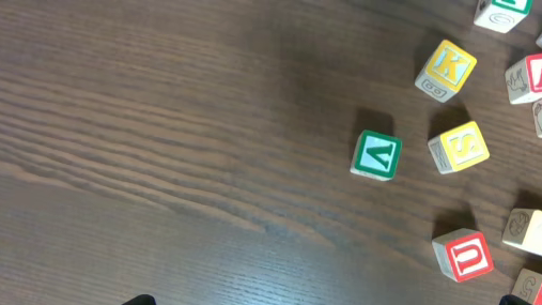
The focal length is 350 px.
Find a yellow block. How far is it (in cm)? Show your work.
Position in the image: (450, 65)
Edge pixels: (433, 54), (467, 76)
Span in pixels = sqrt((467 - 433)^2 + (76 - 54)^2) = 40 px
Physical span: about 3.0 cm
Depth = focal length * physical span / span in pixels = 350 * 3.0 / 40 = 26.2 cm
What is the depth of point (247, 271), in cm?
28.4
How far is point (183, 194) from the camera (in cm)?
28.4
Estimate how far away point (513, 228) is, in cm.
27.6
